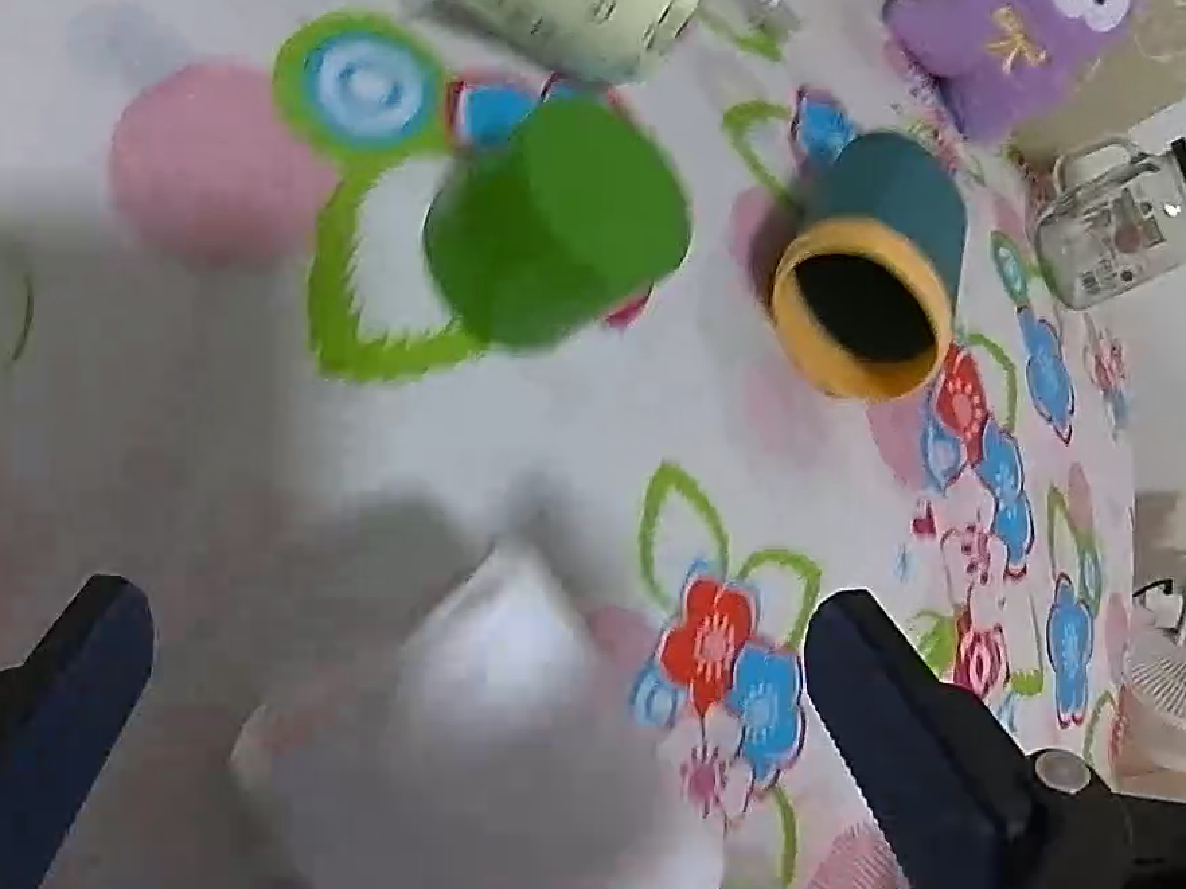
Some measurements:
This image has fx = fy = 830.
required jaw opening for the green cup @ 558,223: 1.8 inches
the green cup @ 558,223 overall length: 2.6 inches
the purple plush @ 1014,6 distance from viewpoint: 16.0 inches
point-to-point distance the green cup @ 558,223–the purple plush @ 1014,6: 17.3 inches
